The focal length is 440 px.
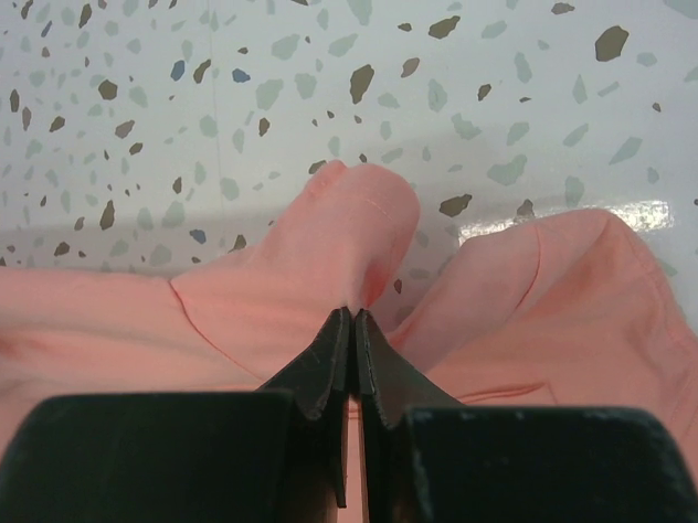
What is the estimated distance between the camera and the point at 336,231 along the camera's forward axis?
0.567 ft

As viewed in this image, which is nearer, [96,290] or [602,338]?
[602,338]

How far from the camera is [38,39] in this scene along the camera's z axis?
38.4 cm

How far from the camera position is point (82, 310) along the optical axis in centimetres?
24.6

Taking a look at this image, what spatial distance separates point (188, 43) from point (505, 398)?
326mm

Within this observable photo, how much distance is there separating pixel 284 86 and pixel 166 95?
102mm

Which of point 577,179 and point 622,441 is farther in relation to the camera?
point 577,179

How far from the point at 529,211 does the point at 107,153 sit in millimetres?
322

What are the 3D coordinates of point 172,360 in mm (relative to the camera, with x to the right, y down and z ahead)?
(-98, 55, 242)

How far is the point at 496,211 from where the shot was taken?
24.7 centimetres

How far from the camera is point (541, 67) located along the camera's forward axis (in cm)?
24.0

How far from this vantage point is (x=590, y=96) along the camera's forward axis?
23.1cm

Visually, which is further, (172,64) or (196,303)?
(172,64)

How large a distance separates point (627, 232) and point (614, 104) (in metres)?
0.07

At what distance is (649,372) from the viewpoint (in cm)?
20.5

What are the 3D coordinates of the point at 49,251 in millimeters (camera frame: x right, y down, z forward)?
(-258, -9, 375)

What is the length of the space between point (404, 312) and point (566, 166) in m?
0.12

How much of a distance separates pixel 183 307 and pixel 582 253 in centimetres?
20.4

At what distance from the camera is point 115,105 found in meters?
0.35

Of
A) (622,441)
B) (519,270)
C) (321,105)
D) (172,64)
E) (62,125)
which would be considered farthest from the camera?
(62,125)

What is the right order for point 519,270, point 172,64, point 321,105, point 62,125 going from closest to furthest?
point 519,270 → point 321,105 → point 172,64 → point 62,125

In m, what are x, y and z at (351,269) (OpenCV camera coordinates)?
(0.001, 0.003, 0.164)

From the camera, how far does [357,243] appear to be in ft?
0.56
